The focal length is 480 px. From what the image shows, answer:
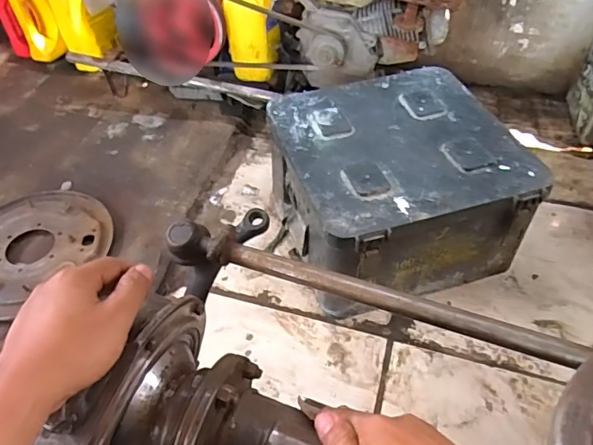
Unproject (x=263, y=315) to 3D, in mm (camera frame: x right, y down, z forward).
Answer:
(-57, 160, 838)

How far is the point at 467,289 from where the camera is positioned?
2.864 feet

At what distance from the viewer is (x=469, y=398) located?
746mm

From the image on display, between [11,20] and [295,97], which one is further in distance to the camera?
[11,20]

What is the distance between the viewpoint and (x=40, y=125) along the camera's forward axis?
114.2 centimetres

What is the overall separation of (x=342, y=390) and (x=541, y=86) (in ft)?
3.03

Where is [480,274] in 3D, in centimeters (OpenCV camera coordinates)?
(32.6, 9.0, 87.3)

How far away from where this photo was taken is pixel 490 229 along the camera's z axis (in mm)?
773

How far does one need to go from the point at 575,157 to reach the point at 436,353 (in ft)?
1.94

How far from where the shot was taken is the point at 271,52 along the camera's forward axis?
3.467ft

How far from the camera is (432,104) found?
2.844 ft

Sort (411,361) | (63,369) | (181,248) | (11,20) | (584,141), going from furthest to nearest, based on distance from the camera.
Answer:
(11,20), (584,141), (411,361), (181,248), (63,369)

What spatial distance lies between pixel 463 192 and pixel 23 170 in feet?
3.02

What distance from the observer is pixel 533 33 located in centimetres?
111.2

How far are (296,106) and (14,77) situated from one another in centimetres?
87.5

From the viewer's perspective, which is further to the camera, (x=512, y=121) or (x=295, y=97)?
(x=512, y=121)

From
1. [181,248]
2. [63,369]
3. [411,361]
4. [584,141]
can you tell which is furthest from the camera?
[584,141]

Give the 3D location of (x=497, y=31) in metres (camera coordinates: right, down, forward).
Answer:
(0.472, -0.449, 1.139)

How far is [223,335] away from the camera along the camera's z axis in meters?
0.81

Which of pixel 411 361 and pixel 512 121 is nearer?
pixel 411 361

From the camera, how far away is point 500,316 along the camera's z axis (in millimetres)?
838

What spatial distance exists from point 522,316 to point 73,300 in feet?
2.45
